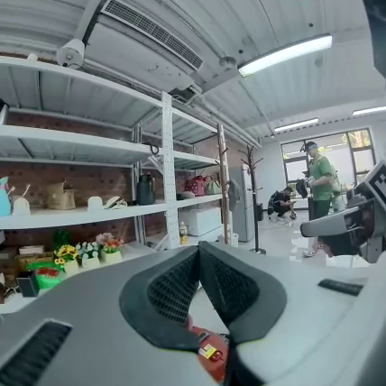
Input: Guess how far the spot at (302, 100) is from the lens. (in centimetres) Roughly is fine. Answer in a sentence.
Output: The camera is 224 cm from the spot at (302, 100).
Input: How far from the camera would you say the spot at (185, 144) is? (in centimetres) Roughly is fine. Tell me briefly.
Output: About 208 cm from the camera.
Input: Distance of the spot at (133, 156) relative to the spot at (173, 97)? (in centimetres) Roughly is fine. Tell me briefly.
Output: About 153 cm, straight-line.
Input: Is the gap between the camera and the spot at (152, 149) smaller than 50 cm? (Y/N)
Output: N
